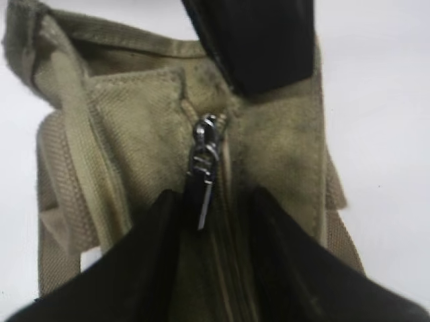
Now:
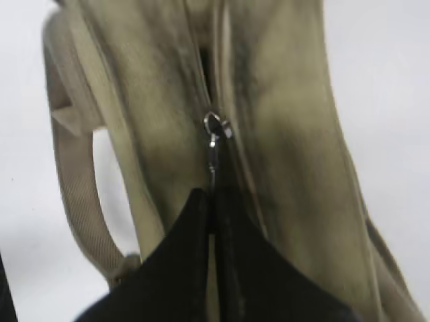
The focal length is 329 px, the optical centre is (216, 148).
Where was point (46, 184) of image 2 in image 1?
[21, 290]
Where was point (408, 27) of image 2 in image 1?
[410, 119]
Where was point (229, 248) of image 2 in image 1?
on the gripper
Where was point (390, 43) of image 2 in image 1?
[393, 135]
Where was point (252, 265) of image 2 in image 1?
on the gripper
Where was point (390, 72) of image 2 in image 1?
[395, 165]
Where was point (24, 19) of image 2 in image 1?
[16, 109]
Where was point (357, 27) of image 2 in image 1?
[358, 119]
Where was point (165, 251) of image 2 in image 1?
on the gripper
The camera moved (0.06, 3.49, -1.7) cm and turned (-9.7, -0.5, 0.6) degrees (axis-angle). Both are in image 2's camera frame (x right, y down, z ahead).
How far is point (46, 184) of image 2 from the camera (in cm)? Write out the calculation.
Match in image 1: (21, 290)
Lens distortion: small
Corrected for the turn = (21, 290) rotated by (9.7, 0.5, -0.6) degrees = (37, 229)
Disparity in y = 229 - 184 = 45 px
Pixels from centre = 229 - 148 = 81 px
Depth = (focal length × move down - pixels from centre × move ahead) / disparity = (329 × 3.49 - 81 × (-1.7)) / 45 = (1148.21 - (-137.7)) / 45 = 1285.91 / 45 = 28.6 cm
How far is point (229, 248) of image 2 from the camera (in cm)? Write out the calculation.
Match in image 1: it moves with the camera, so can't triangulate
Estimated depth ≈ 8.2 cm
